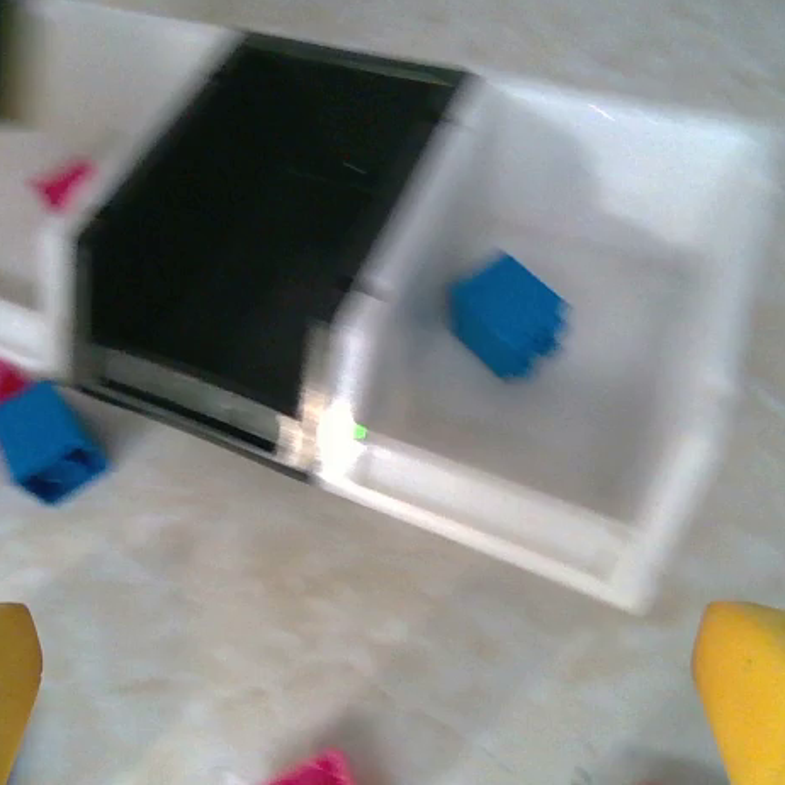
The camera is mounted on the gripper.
Question: Which would be easier to squeeze onto a nearly full shelf, the blue brick seen at (48, 452) or the black container seen at (230, 248)?
Answer: the blue brick

Question: Which would take fewer copies to span the length of a table: the blue brick seen at (48, 452) or the black container seen at (230, 248)?
Answer: the black container

Question: Would a small pan to the left move the blue brick seen at (48, 452) closer to the edge of the picture?
Answer: no

Question: Would the blue brick seen at (48, 452) survive a crop that discards the right half of the image?
Answer: yes

